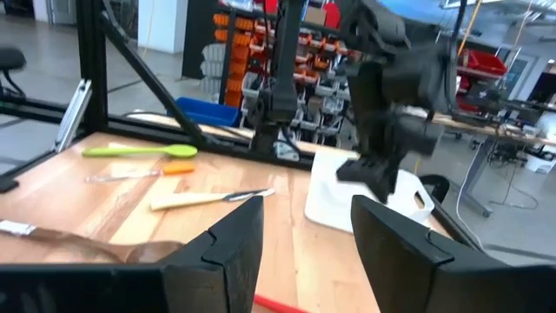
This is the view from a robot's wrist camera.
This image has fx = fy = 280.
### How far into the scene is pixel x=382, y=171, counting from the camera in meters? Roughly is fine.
0.4m.

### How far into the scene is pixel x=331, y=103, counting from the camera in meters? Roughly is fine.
2.2m.

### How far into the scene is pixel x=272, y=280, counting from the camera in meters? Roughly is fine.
0.3m.

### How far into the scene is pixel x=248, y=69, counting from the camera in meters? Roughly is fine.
2.5m.

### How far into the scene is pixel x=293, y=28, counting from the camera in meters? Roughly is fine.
0.5m.

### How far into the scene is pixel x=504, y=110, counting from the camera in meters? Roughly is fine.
2.9m.

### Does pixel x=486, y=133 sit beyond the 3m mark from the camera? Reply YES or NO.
NO.

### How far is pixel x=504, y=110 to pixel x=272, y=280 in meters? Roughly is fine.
3.5m.

